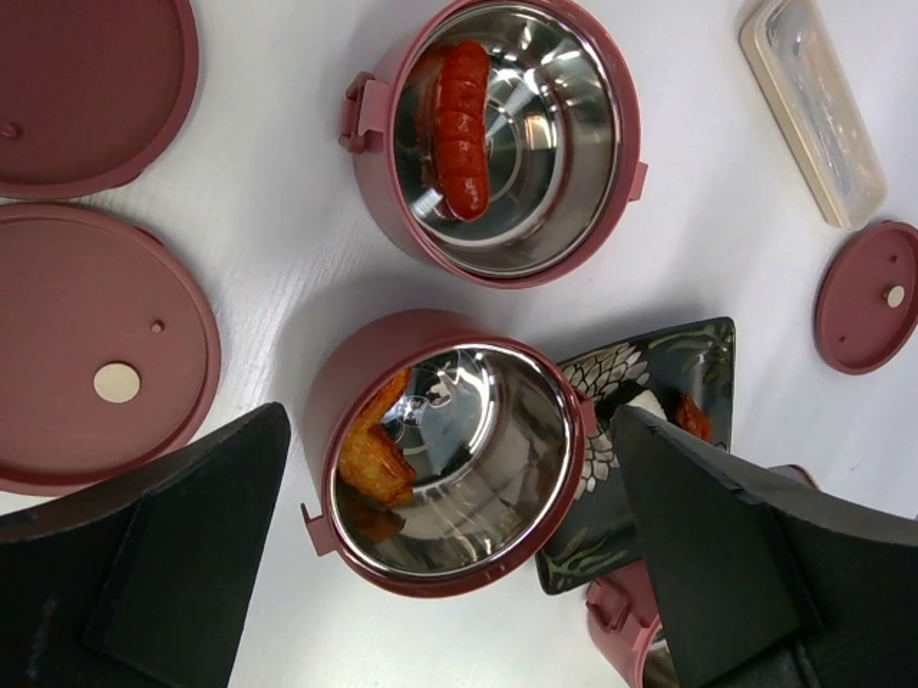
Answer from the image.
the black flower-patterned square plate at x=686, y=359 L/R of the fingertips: right
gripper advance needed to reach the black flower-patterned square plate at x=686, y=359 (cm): 19.0
